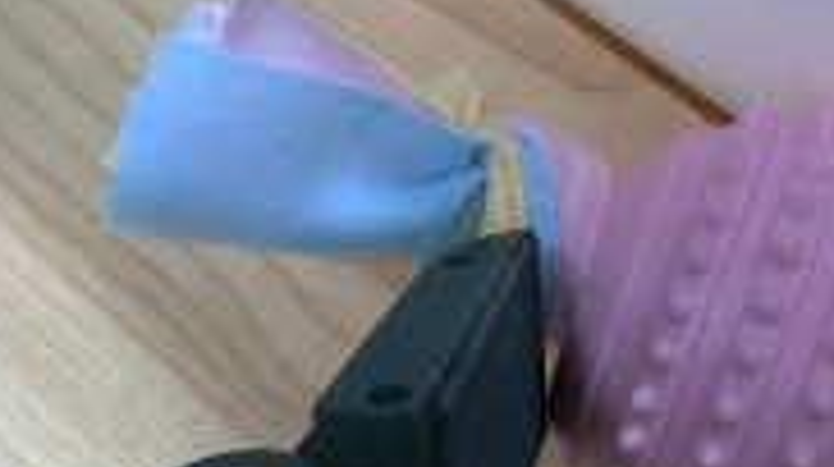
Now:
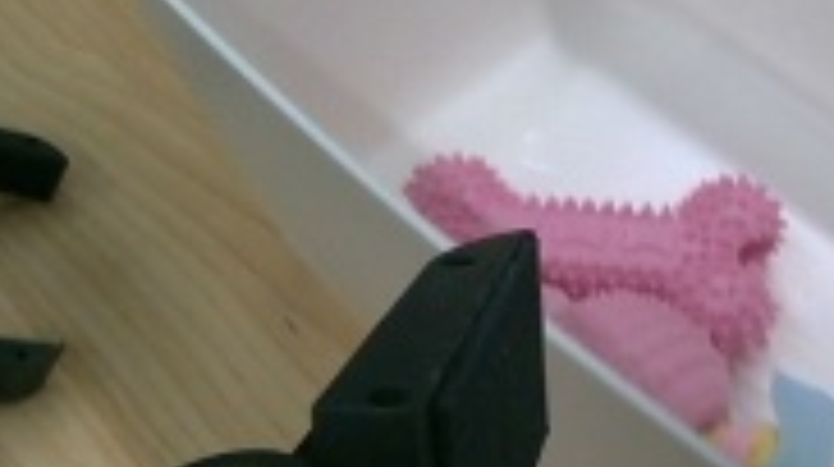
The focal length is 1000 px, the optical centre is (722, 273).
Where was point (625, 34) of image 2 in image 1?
out of view
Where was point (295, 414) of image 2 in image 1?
out of view
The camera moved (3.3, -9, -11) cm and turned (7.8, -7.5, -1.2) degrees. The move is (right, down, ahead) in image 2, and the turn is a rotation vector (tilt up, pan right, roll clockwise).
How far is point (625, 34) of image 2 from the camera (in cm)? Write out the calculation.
Match in image 1: out of view, so can't triangulate
Estimated depth ≈ 37.0 cm
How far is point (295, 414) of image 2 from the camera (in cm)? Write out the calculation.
Match in image 1: out of view, so can't triangulate
Estimated depth ≈ 29.5 cm
